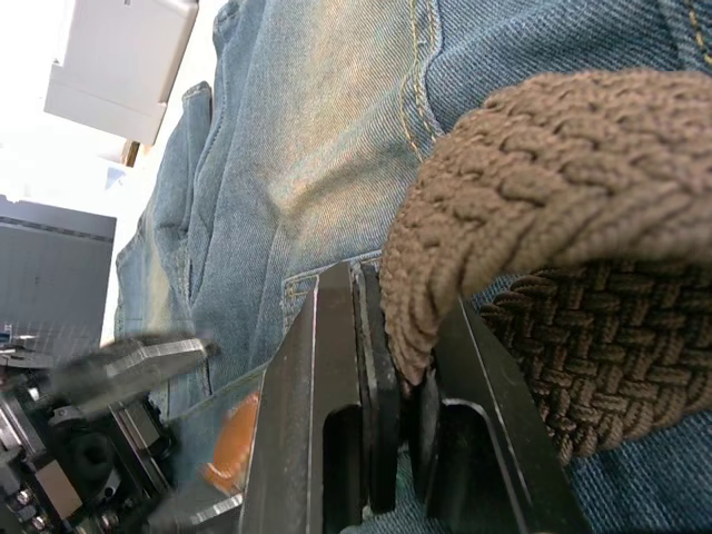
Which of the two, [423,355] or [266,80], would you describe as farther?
[266,80]

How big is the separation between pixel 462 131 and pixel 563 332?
0.133 feet

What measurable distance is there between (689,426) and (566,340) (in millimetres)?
21

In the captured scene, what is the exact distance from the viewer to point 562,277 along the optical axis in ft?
0.26

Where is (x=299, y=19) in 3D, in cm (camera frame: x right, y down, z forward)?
(-2.8, -12.8, 22.9)

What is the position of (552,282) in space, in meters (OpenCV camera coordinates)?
(0.036, 0.004, 0.079)

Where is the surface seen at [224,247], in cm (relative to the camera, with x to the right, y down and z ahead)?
(-6.9, -0.7, 23.4)

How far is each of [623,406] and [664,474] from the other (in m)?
0.01

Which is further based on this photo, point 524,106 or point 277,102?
point 277,102

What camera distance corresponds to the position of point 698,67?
0.242ft

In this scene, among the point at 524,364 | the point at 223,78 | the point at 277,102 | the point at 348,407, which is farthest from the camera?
the point at 223,78

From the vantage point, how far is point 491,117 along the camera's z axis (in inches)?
2.60

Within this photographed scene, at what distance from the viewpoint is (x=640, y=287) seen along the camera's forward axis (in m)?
0.07

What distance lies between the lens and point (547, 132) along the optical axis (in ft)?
0.19

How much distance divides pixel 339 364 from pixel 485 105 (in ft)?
0.15

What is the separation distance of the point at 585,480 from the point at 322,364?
53mm

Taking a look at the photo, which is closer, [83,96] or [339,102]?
[339,102]

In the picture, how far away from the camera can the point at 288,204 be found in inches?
7.83

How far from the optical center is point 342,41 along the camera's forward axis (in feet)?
0.63

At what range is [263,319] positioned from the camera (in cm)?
19.0

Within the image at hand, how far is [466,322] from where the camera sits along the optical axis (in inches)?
2.70

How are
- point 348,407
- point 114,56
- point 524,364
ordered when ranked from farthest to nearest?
point 114,56 > point 524,364 > point 348,407

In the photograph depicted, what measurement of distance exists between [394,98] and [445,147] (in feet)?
0.27
